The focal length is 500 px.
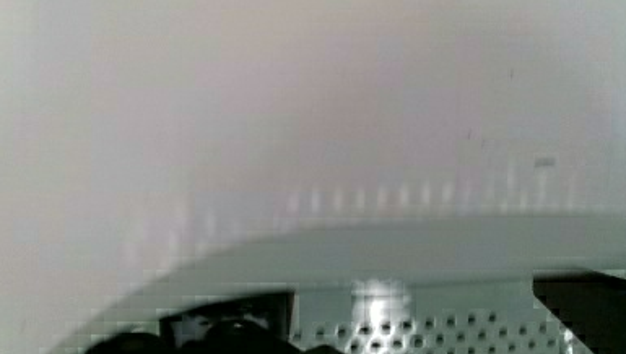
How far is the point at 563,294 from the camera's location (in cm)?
15.3

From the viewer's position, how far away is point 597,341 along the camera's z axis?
13.5 cm

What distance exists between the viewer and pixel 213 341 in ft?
0.336

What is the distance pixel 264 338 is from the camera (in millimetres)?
103

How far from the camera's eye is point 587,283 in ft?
0.462

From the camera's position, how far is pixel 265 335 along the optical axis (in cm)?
10.5
